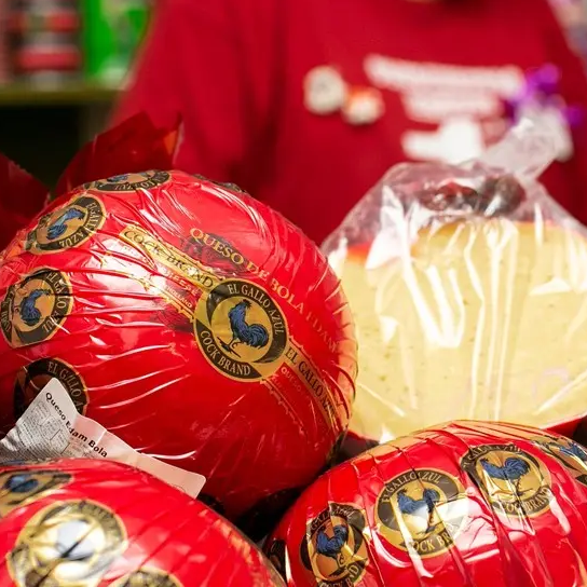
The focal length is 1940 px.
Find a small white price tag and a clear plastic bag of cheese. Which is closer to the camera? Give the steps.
Small white price tag: pixel (79, 440), depth ≈ 71.2 cm
Clear plastic bag of cheese: pixel (487, 300), depth ≈ 87.0 cm
Depths: 71.2 < 87.0
Answer: small white price tag
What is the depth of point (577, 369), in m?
0.847
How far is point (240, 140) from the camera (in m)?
1.577
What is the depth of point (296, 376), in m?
0.730
